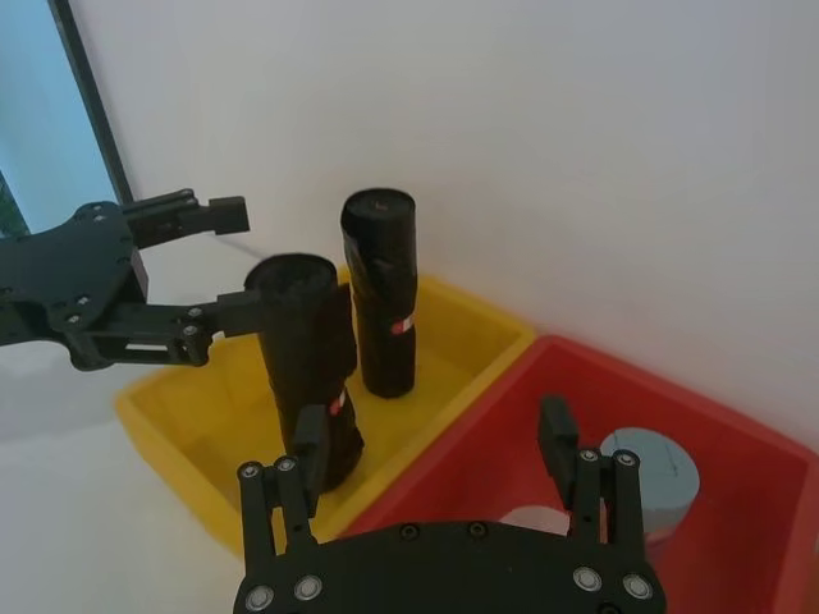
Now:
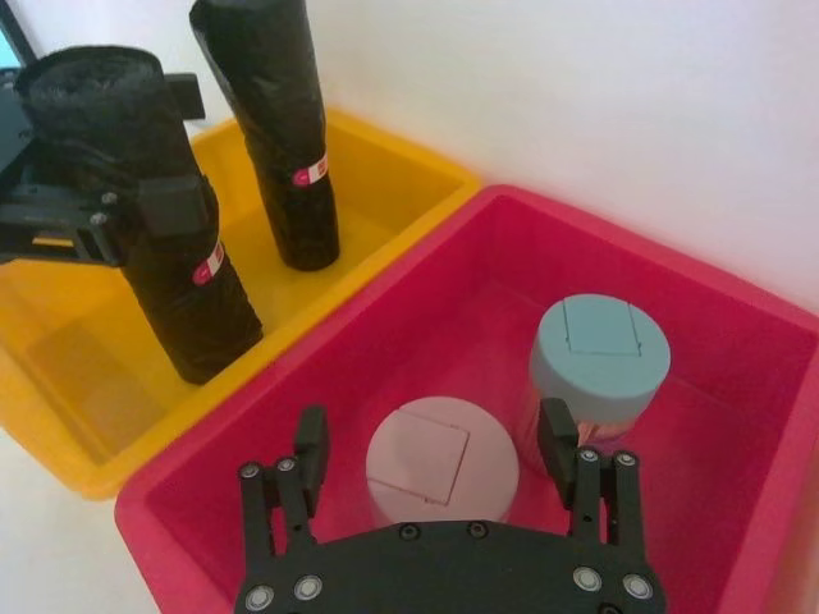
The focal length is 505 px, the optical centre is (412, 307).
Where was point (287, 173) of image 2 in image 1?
[387, 324]
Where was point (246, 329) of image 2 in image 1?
[354, 448]
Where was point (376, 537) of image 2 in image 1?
on the gripper
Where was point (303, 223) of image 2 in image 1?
[392, 360]
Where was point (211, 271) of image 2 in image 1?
[340, 405]
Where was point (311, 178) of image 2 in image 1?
[404, 328]
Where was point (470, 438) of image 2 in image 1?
hidden
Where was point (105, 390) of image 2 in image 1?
[232, 496]
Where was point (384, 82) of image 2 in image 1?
[454, 253]
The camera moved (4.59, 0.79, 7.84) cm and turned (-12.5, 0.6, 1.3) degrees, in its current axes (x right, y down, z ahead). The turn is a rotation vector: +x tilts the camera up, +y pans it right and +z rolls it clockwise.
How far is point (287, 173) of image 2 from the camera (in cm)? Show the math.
In image 1: (387, 324)
Lens distortion: small
Corrected for the turn = (387, 324) rotated by (12.5, -0.6, -1.3) degrees = (380, 213)
Shift in x = 380 - 287 = 93 px
Pixels from centre = 380 - 412 = -32 px
Depth = (focal length * move right - pixels from centre * move ahead) / shift = (505 * 4.59 - (-32) * 7.84) / 93 = (2317.95 - (-250.88)) / 93 = 2568.83 / 93 = 27.6 cm
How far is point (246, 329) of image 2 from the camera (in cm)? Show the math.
In image 1: (354, 448)
Lens distortion: small
Corrected for the turn = (354, 448) rotated by (12.5, -0.6, -1.3) degrees = (353, 336)
Shift in x = 353 - 246 = 107 px
Pixels from centre = 353 - 412 = -59 px
Depth = (focal length * move right - pixels from centre * move ahead) / shift = (505 * 4.59 - (-59) * 7.84) / 107 = (2317.95 - (-462.56)) / 107 = 2780.51 / 107 = 26.0 cm
